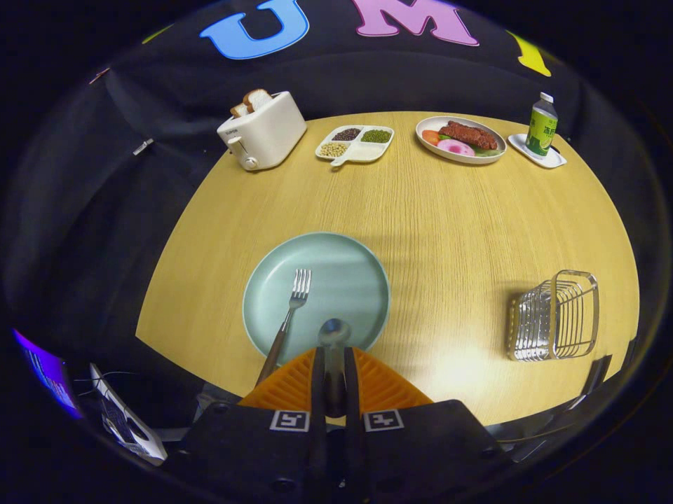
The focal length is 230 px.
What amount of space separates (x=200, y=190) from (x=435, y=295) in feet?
2.20

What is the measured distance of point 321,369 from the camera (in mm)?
105

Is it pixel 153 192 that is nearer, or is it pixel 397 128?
pixel 397 128

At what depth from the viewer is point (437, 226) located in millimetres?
316

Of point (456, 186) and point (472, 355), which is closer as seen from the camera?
point (472, 355)

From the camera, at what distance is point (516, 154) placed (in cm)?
36.0

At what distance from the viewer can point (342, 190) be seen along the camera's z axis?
0.41m

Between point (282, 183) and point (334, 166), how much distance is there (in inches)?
4.62

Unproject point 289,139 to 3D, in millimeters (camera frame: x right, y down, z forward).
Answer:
(-118, -328, 510)

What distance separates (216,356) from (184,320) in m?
0.12

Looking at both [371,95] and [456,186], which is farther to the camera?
[371,95]

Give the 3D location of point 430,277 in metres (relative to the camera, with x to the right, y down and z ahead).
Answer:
(0.122, 0.037, 0.280)

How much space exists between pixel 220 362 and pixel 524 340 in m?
0.42

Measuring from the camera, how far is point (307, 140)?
0.56 meters

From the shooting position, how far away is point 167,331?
344 millimetres

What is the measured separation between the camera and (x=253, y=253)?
0.38 m

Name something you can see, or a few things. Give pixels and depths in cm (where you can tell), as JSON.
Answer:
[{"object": "round pale-green ceramic plate", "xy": [366, 280], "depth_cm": 29.5}, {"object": "silver wire cutlery holder", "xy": [556, 316]}, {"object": "slim polished steel fork", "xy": [289, 314], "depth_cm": 29.4}, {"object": "light wood-grain table", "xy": [457, 223], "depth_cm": 31.0}, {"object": "polished steel spoon", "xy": [333, 330]}, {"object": "small white tray", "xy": [547, 161]}]

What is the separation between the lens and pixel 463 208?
1.049 ft
